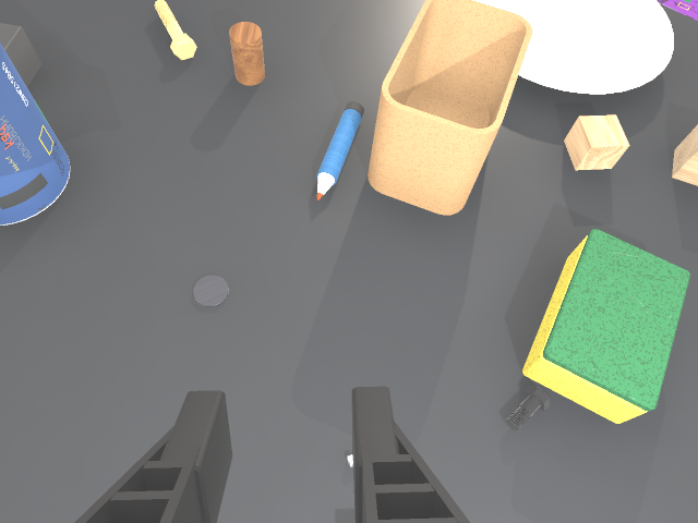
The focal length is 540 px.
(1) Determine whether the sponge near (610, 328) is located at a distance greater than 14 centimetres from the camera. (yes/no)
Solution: yes
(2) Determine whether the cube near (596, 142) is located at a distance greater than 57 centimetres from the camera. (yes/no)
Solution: no
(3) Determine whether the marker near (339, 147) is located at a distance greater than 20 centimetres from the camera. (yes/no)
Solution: yes
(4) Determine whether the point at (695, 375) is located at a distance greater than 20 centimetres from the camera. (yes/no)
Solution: yes
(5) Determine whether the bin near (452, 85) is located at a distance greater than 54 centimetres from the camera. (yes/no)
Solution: no
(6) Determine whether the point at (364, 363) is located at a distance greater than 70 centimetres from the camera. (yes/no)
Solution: no
